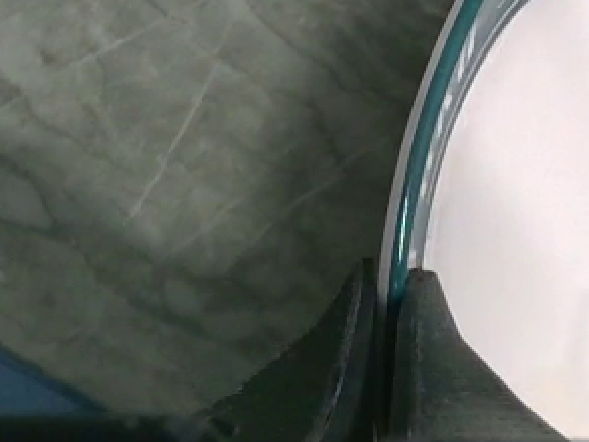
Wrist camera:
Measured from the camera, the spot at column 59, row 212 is 152 millimetres away.
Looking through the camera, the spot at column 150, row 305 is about 165 millimetres away.
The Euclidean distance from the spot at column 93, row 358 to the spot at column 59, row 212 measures 30 millimetres.
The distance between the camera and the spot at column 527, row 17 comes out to 184 millimetres.
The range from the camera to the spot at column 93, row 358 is 161 millimetres.
